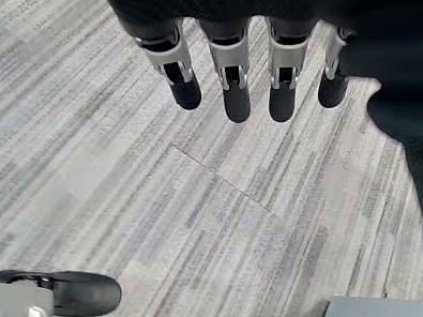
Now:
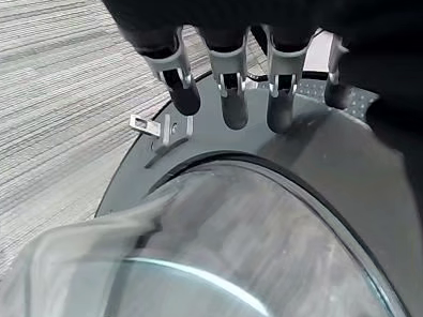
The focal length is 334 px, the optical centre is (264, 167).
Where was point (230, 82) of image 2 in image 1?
on the gripper
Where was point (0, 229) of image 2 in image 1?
[235, 161]
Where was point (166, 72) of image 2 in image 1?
on the gripper
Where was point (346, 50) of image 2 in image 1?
on the gripper
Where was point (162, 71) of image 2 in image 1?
on the gripper
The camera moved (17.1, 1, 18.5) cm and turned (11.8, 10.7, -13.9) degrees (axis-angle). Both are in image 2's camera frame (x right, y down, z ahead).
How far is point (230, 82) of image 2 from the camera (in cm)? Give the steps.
Same point in image 1: it moves with the camera, so can't triangulate
Depth by eye ≈ 14.5 cm
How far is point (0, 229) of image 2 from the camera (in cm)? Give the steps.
Same point in image 1: (235, 161)
Lens distortion: small
With the camera's turn undone = (235, 161) rotated by (-11.8, -10.7, 13.9) degrees = (164, 216)
Shift in x = 164 - 0 = 164 px
Pixels from centre = 164 - 264 = -100 px
Depth = (focal length * move right - pixels from centre * move ahead) / shift = (334 * 17.1 - (-100) * 18.5) / 164 = (5711.4 - (-1850)) / 164 = 7561.4 / 164 = 46.1 cm
